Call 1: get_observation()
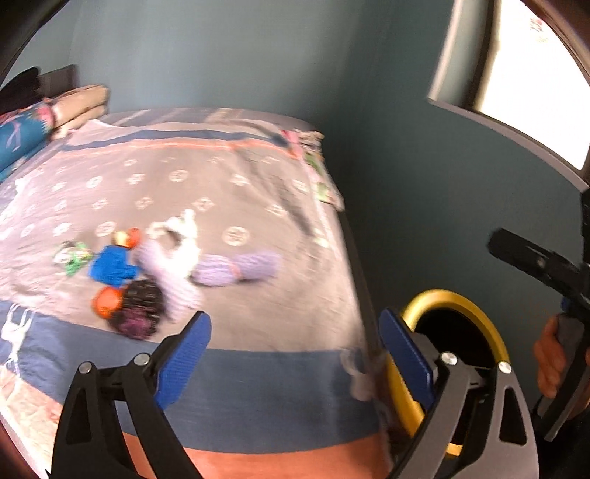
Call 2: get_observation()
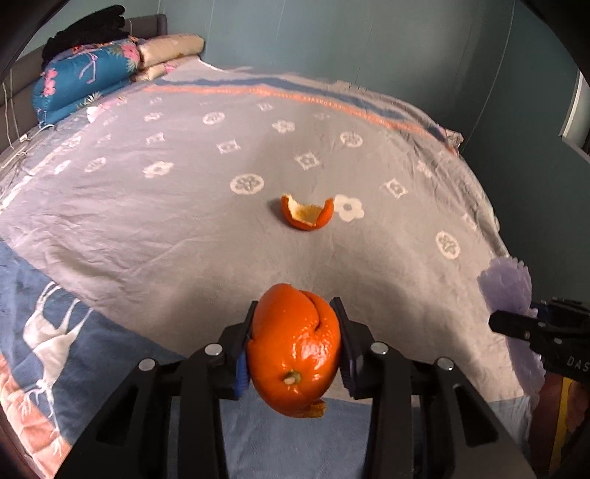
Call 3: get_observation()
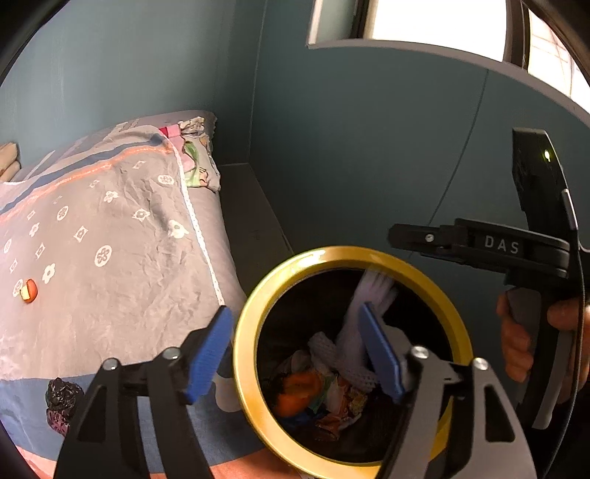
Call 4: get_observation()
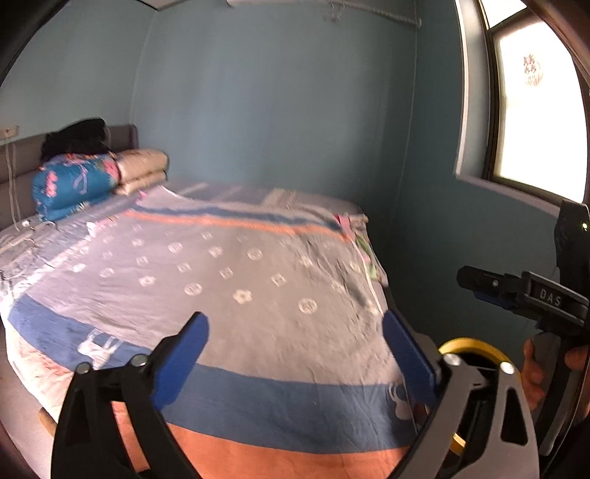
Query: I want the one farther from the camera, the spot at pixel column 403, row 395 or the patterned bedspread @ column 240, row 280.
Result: The patterned bedspread @ column 240, row 280 is further away.
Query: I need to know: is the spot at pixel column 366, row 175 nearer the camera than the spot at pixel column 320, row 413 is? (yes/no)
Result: no
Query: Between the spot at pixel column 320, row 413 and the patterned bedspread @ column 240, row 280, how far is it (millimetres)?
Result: About 404 millimetres apart.
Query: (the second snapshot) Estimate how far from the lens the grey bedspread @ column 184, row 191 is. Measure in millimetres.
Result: 257 millimetres, roughly.
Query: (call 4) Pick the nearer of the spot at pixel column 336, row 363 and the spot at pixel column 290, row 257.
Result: The nearer one is the spot at pixel column 336, row 363.
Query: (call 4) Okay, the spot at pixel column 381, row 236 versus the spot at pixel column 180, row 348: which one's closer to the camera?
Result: I'd say the spot at pixel column 180, row 348.
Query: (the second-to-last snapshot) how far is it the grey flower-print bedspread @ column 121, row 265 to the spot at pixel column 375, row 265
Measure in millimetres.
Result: 386 millimetres or so.
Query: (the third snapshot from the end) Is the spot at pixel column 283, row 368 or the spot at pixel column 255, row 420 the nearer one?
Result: The spot at pixel column 283, row 368, it seems.
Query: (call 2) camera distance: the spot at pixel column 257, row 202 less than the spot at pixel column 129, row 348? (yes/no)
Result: no
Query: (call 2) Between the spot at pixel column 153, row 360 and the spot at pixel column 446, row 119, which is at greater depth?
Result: Looks like the spot at pixel column 446, row 119.
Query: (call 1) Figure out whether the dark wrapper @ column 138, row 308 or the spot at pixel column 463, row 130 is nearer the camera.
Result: It looks like the dark wrapper @ column 138, row 308 is nearer.
